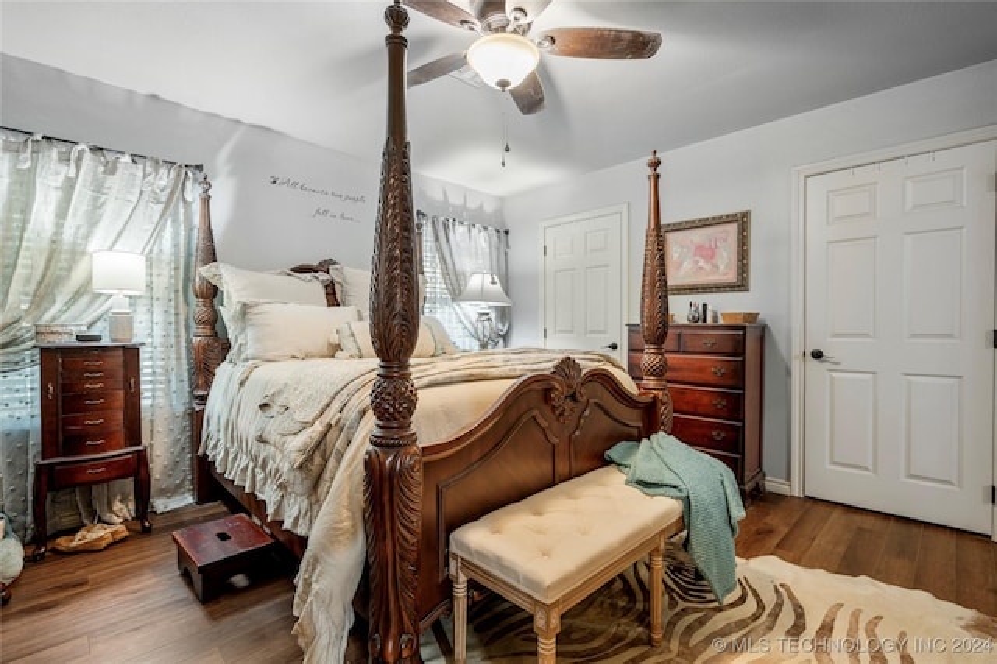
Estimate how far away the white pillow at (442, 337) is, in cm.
309.8
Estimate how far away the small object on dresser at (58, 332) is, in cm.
233.6
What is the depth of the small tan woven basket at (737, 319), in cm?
315.6
